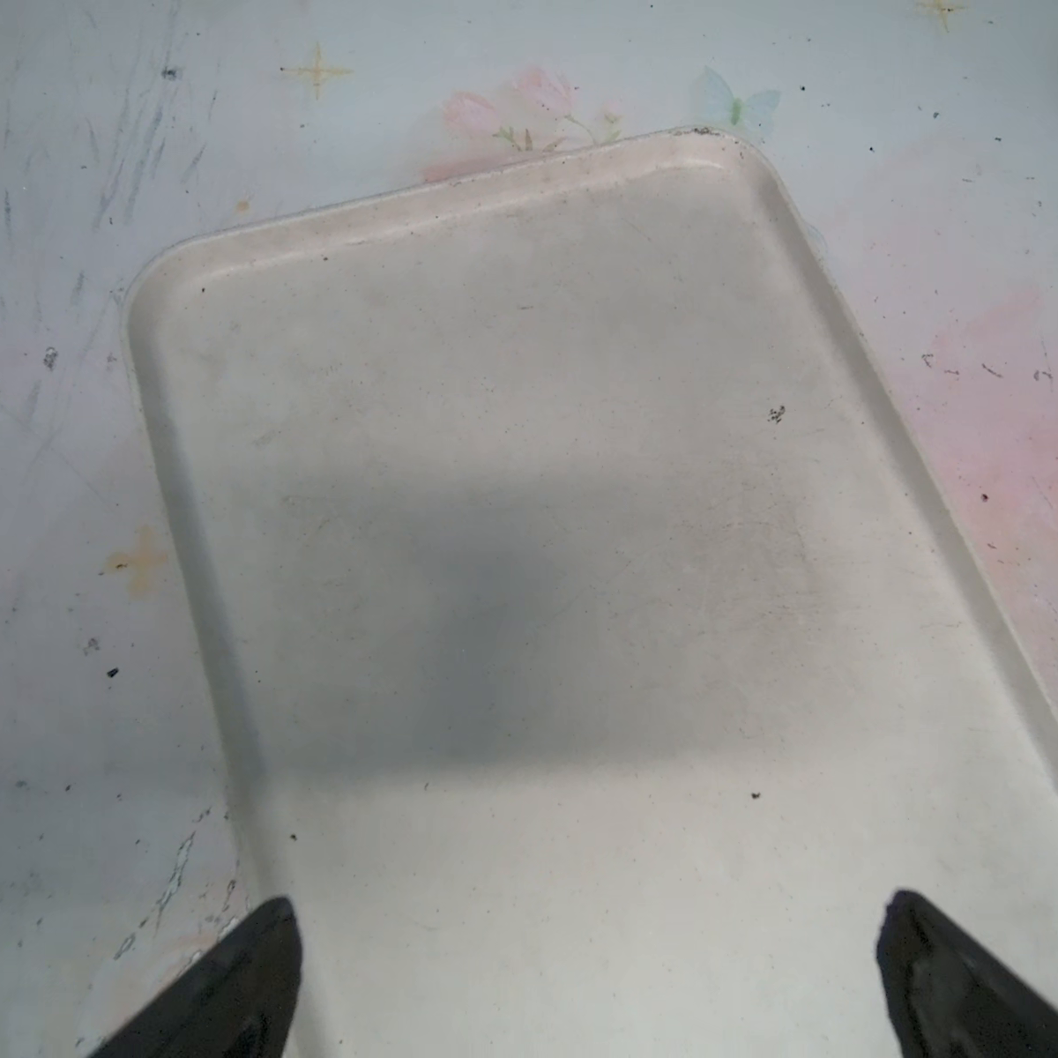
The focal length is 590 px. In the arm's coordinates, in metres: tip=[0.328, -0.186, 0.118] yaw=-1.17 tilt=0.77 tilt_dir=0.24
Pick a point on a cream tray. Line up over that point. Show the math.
Cream tray: at (496, 457)
Spot straight below the gripper: (542, 822)
Error right in the picture ≈ -0.020 m
Error up in the picture ≈ 0.122 m
Picture right, in the arm's axes = (cos(yaw), sin(yaw)) = (cos(-1.17), sin(-1.17)) = (0.390, -0.921)
Picture up, in the arm's axes = (-sin(yaw), cos(yaw)) = (0.921, 0.390)
Move = error right × picture right + error up × picture up = -0.020 × (0.390, -0.921) + 0.122 × (0.921, 0.390) = (0.105, 0.066) m
Target = tip + move = (0.328, -0.186) + (0.105, 0.066) = (0.433, -0.120) m
Length of the move = √(0.105² + 0.066²) = 0.124 m
Lined up to begin with (within 0.02 m)? 0.124 ≥ 0.02, so no
